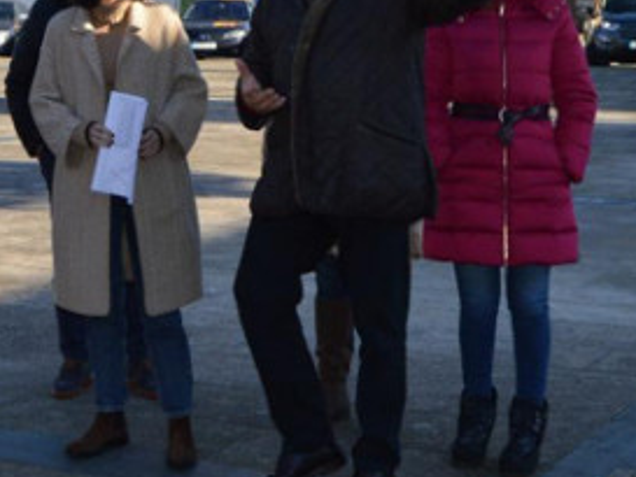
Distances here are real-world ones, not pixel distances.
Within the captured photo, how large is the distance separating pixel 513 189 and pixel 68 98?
146 centimetres

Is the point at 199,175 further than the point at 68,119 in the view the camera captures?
Yes

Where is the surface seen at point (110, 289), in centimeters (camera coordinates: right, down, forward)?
(-66, 16, 524)

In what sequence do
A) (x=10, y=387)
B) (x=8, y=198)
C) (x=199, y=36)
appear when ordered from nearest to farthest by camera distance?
(x=10, y=387)
(x=8, y=198)
(x=199, y=36)

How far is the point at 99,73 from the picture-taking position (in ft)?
17.4

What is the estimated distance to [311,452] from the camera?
4.92 metres

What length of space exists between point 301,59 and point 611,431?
6.06 feet

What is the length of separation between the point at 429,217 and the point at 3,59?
114 feet

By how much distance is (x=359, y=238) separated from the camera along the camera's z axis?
4.79 meters

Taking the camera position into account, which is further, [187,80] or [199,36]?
[199,36]

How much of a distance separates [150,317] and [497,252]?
3.65 ft

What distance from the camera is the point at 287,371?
4.92 meters

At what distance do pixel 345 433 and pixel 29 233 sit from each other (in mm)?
5069

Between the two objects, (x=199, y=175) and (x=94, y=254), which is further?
(x=199, y=175)

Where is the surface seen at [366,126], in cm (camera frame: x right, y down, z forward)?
(14, -32, 469)

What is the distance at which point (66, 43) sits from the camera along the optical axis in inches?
210

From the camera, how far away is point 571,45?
533cm

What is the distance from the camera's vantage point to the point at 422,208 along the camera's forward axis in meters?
4.74

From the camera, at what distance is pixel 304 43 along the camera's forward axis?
4.76m

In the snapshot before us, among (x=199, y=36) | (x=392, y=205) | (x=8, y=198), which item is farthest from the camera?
(x=199, y=36)

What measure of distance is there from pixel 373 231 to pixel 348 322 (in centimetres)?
111

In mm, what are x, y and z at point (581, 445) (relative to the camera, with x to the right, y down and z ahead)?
(856, 676, 5578)

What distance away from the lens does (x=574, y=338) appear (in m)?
7.29
